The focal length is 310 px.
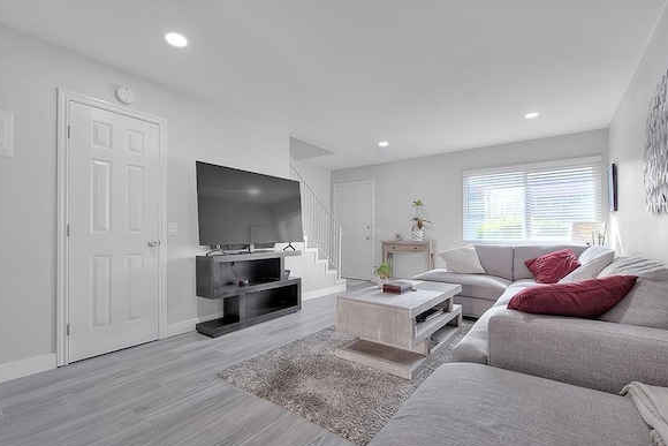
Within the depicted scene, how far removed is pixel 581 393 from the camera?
3.38 ft

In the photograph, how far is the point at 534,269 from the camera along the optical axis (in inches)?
146

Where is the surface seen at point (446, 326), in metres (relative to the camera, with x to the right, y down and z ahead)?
(1.16, 1.07, 3.18)

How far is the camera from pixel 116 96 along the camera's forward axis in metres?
2.74

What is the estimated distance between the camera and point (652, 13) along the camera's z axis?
2.01 m

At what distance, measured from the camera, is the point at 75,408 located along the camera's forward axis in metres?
1.81

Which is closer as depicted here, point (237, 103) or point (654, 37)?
point (654, 37)

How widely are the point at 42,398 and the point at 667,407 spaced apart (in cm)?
301

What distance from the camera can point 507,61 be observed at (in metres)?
2.59

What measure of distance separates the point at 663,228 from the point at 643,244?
0.60m

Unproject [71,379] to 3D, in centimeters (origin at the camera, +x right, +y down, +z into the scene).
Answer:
(-184, 110, 215)

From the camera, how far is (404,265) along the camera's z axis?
6035 millimetres

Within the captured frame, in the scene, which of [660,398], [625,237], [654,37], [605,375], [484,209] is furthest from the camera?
[484,209]

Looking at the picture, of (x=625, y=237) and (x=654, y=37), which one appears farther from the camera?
(x=625, y=237)

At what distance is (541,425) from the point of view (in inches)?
33.8

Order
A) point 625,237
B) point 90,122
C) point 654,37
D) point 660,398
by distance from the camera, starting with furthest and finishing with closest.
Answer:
point 625,237 > point 90,122 > point 654,37 > point 660,398

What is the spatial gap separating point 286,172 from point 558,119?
140 inches

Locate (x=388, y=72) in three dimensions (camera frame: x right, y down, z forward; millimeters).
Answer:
(488, -1347, 2781)

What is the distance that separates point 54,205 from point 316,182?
4749 millimetres

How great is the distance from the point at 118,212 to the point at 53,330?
1012mm

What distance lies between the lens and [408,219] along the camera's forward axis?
235 inches

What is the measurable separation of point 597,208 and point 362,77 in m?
3.84

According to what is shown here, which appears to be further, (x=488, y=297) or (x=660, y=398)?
(x=488, y=297)
